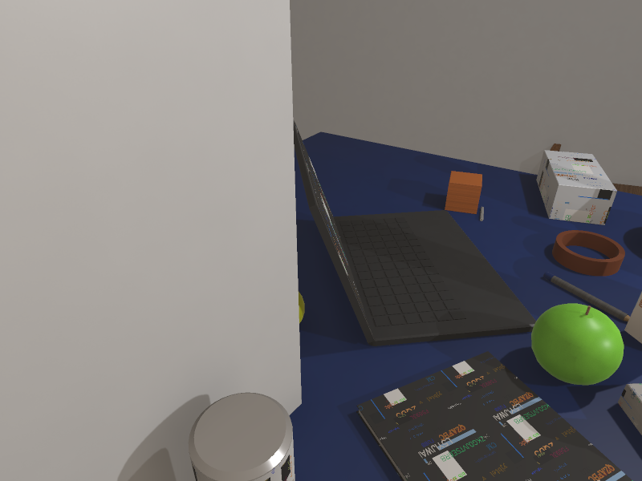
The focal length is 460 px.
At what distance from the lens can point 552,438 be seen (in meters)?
0.414

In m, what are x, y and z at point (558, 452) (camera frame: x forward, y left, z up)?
(0.402, -0.208, -0.186)

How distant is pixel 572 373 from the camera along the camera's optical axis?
17.65 inches

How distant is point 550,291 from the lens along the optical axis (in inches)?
24.37

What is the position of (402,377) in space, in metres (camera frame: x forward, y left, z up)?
(0.487, -0.087, -0.147)

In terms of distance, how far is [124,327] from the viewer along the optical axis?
10.21 inches

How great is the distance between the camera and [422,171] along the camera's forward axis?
3.226 ft

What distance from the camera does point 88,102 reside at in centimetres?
20.4

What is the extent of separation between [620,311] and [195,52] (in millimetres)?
578

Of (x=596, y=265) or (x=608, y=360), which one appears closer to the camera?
(x=608, y=360)

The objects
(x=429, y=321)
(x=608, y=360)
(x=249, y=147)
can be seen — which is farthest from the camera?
(x=429, y=321)

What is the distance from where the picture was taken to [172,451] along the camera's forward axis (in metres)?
0.327

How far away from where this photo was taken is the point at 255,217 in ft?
1.034

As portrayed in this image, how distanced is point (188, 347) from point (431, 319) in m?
0.330

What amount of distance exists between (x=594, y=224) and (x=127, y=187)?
30.98 inches

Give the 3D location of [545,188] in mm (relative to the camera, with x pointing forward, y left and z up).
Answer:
(856, -420, 97)

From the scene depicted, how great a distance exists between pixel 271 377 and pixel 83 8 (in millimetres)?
306

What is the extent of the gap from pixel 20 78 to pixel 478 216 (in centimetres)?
74.0

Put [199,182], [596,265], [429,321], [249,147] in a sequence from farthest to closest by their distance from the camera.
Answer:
[596,265] → [429,321] → [249,147] → [199,182]

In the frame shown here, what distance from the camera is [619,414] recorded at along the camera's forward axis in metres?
0.447

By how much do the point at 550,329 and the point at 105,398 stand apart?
407 mm
